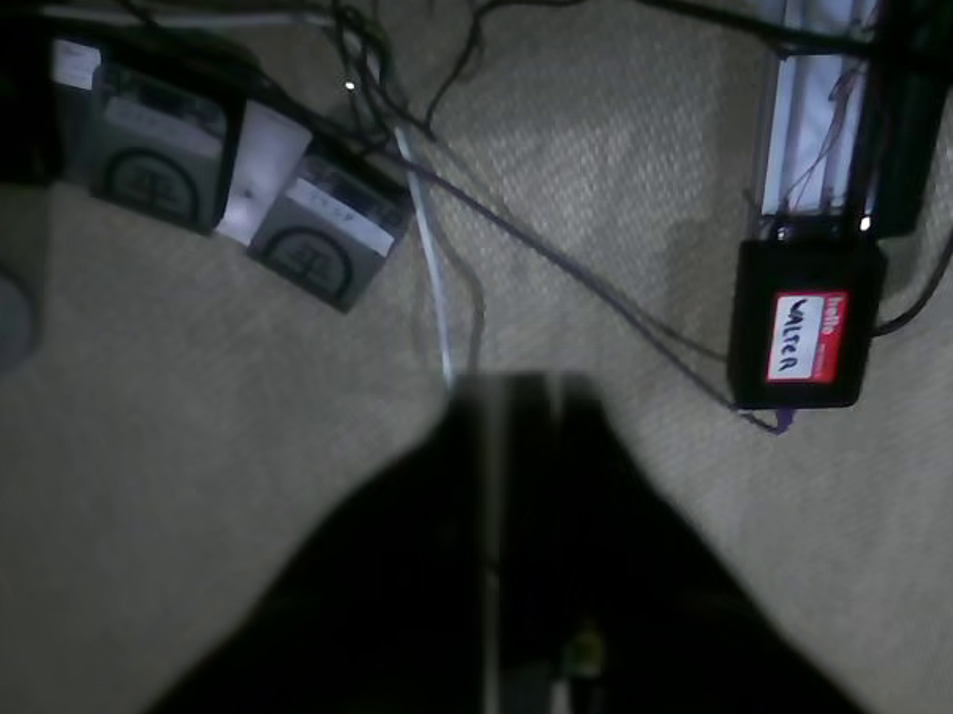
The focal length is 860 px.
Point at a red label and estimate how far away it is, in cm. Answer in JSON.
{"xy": [806, 337], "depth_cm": 64.4}
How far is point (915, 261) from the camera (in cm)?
68.5
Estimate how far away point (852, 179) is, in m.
0.605
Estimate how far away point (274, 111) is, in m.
0.615
